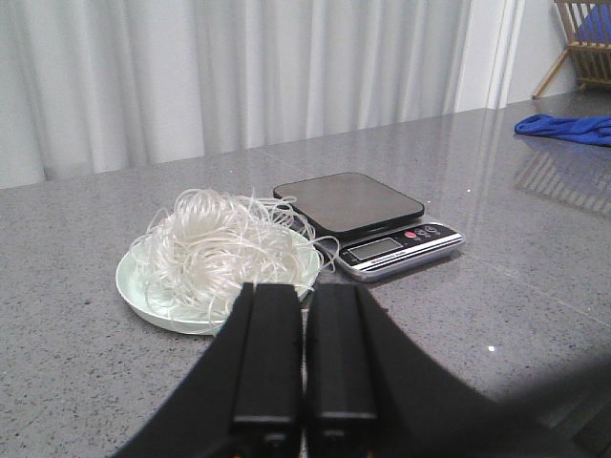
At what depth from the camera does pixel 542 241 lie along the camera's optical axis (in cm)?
53.4

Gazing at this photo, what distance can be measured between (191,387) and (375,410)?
1.16 inches

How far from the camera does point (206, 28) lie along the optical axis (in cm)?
76.9

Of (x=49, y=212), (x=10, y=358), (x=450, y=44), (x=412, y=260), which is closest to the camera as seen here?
(x=10, y=358)

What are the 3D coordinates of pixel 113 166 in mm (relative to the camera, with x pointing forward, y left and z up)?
(729, 299, 64)

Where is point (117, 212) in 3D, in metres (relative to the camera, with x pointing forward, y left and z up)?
(0.584, 0.234, -0.006)

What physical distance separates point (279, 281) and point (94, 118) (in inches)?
17.82

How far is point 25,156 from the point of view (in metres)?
0.66

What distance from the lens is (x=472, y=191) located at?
0.68 metres

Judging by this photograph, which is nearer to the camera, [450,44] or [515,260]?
[515,260]

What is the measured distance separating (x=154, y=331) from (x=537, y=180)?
608 millimetres

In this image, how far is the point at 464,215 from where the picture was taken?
600 millimetres

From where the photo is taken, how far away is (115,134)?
71.9 centimetres

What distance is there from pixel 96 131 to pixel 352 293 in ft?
2.24

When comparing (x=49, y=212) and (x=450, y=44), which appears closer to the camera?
(x=49, y=212)

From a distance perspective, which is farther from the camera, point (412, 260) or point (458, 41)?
point (458, 41)

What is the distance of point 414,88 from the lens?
106.8 centimetres

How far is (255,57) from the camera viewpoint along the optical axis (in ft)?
2.65

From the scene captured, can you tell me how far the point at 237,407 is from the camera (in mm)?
72

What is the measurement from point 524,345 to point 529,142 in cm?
65.9

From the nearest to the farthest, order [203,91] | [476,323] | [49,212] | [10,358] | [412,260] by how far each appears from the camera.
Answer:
[10,358] < [476,323] < [412,260] < [49,212] < [203,91]

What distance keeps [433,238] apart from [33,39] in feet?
1.92

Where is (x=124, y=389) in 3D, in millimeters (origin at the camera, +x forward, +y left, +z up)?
(319, 123, -123)
